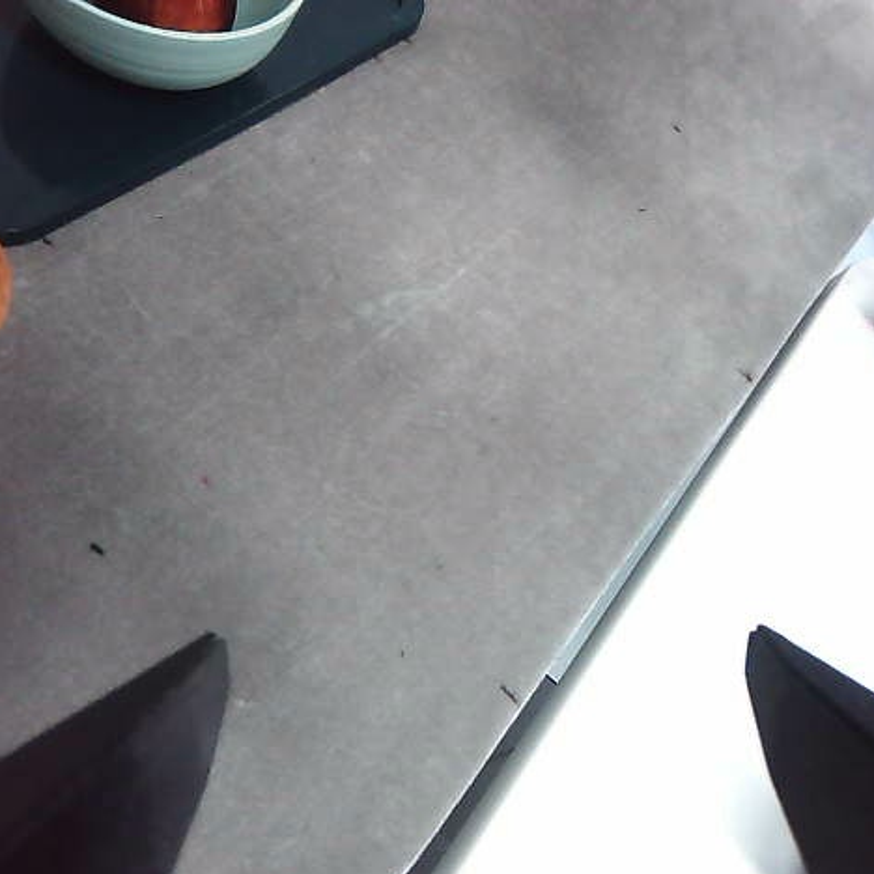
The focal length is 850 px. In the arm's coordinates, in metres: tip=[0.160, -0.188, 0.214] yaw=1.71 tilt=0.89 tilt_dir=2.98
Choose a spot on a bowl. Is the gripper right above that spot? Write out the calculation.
Bowl: at (161, 45)
Spot straight below the gripper: (296, 791)
Offset right in the image ≈ -0.084 m
Offset up in the image ≈ 0.243 m
Image right, in the arm's axes = (cos(yaw), sin(yaw)) = (cos(1.71), sin(1.71)) = (-0.139, 0.990)
Image up, in the arm's axes = (-sin(yaw), cos(yaw)) = (-0.990, -0.139)
Move = offset right · image right + offset up · image up = -0.084 · (-0.139, 0.990) + 0.243 · (-0.990, -0.139) = (-0.229, -0.117) m
New position = tip + move = (0.160, -0.188) + (-0.229, -0.117) = (-0.069, -0.305) m
Distance to move = √((-0.229)² + (-0.117)²) = 0.257 m
Lined up (within 0.02 m)? 0.257 ≥ 0.02, so no
